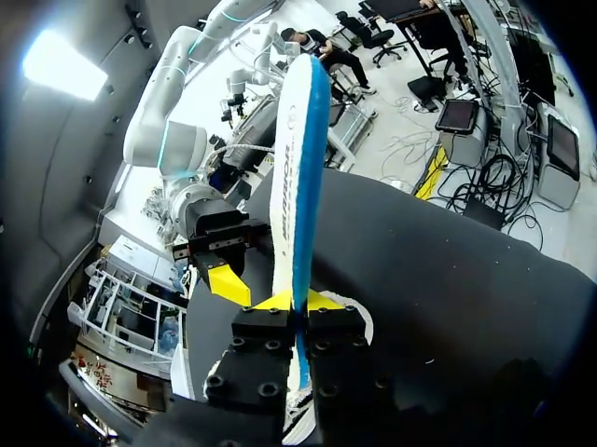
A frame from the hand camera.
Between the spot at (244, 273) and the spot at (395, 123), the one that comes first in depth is the spot at (244, 273).
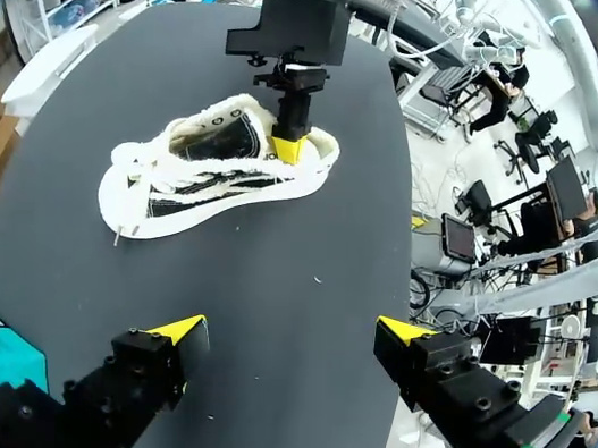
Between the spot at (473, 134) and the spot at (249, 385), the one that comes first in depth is the spot at (249, 385).
